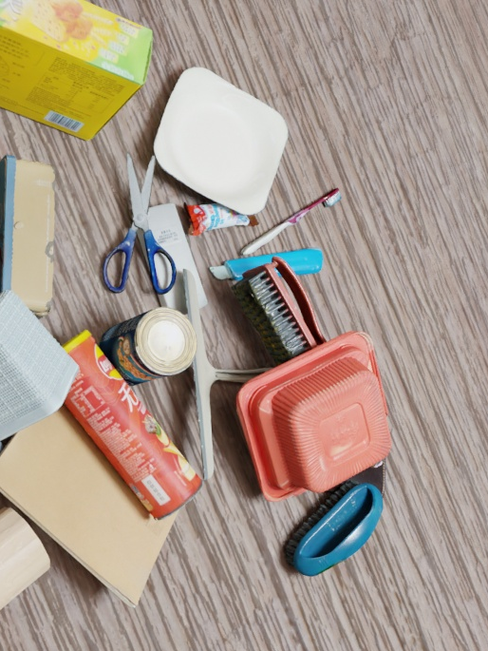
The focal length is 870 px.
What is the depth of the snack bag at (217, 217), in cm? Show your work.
Opposite edges: (190, 228), (256, 217)
Physical span across the view ≈ 8.3 cm
Apparent span = √((256 - 190)² + (228 - 217)²) = 67 px
Distance from the camera = focal length · physical span / apparent span = 870 · 8.3 / 67 = 107.8 cm
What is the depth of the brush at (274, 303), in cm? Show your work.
Opposite edges: (256, 267), (301, 354)
Physical span across the view ≈ 11.6 cm
Apparent span = √((301 - 256)² + (354 - 267)²) = 98 px
Distance from the camera = focal length · physical span / apparent span = 870 · 11.6 / 98 = 103.0 cm
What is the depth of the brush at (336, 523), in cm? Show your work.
Opposite edges: (296, 571), (380, 491)
Physical span across the view ≈ 14.0 cm
Apparent span = √((380 - 296)² + (571 - 491)²) = 116 px
Distance from the camera = focal length · physical span / apparent span = 870 · 14.0 / 116 = 105.0 cm
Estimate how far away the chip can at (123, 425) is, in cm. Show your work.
Opposite edges: (63, 346), (183, 504)
Physical span across the view ≈ 21.7 cm
Apparent span = √((183 - 63)² + (504 - 346)²) = 198 px
Distance from the camera = focal length · physical span / apparent span = 870 · 21.7 / 198 = 95.3 cm
